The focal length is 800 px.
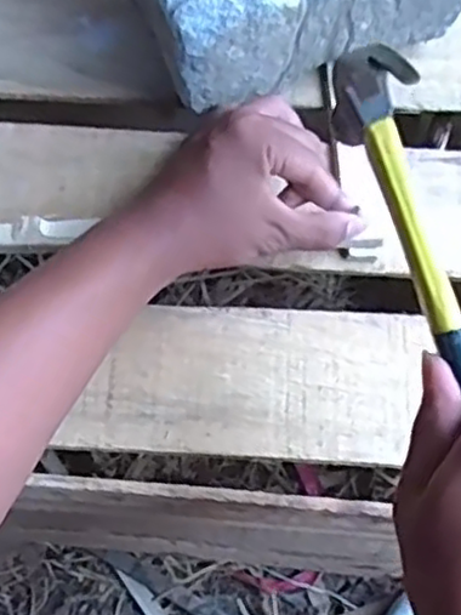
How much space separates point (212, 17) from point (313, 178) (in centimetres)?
10.6

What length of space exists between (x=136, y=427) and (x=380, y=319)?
0.158 metres

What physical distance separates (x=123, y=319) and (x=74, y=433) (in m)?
0.081

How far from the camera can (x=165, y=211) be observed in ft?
1.399

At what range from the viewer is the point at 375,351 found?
476 millimetres

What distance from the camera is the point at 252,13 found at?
0.459m

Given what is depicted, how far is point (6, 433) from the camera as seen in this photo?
34.8cm

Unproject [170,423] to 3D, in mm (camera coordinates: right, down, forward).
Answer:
(-35, 67, 457)

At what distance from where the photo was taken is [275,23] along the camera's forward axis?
472 mm

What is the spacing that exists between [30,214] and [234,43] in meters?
0.164

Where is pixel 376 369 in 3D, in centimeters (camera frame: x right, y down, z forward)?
(8.5, 3.6, 47.2)

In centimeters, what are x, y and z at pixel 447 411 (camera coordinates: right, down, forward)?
(8.6, 4.2, 32.0)

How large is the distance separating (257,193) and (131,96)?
14.5cm

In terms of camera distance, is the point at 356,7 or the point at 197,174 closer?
the point at 197,174

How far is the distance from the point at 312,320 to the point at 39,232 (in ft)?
0.571

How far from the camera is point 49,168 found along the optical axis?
518 mm

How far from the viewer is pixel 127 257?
0.408 m

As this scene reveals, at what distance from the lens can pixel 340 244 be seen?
480 millimetres

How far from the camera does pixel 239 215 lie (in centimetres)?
44.3
